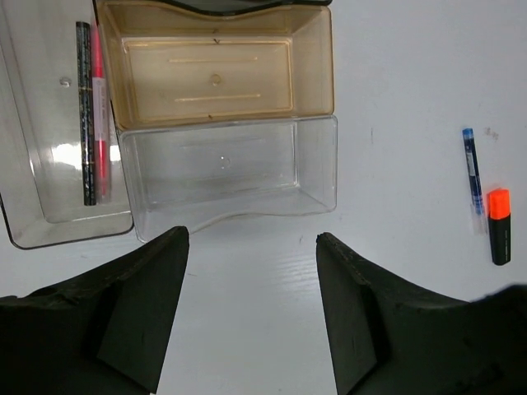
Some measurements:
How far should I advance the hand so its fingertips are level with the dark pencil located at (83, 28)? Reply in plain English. Roughly 175mm.
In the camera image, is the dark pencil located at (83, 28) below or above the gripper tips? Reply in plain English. The dark pencil located at (83, 28) appears above the gripper tips in the camera image.
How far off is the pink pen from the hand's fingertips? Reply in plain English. It's 189mm.
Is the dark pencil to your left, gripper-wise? Yes
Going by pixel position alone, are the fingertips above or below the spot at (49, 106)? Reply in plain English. In the photo, the fingertips are below the spot at (49, 106).
